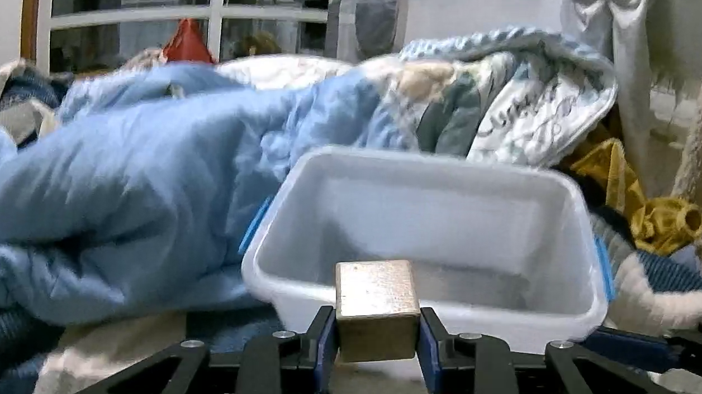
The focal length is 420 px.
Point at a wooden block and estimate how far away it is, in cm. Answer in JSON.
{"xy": [375, 309], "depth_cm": 13.9}
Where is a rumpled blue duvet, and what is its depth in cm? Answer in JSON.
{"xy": [125, 172], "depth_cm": 31.4}
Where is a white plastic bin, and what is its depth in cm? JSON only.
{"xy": [287, 262], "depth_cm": 35.8}
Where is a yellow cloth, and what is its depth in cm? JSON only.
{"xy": [656, 211], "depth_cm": 45.6}
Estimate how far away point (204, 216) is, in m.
0.360
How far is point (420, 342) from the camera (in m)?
0.134
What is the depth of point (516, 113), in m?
0.521
